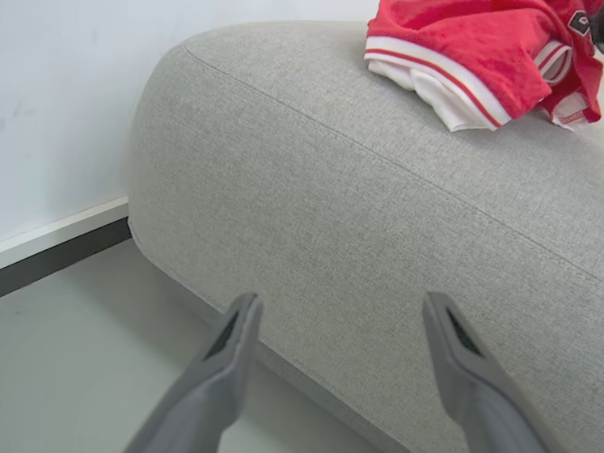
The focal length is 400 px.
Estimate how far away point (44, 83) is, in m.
0.379
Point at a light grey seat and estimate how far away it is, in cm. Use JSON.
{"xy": [315, 201], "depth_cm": 29.8}
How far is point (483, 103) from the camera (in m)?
0.283
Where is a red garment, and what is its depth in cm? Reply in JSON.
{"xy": [491, 22], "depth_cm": 28.4}
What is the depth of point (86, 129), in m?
0.448
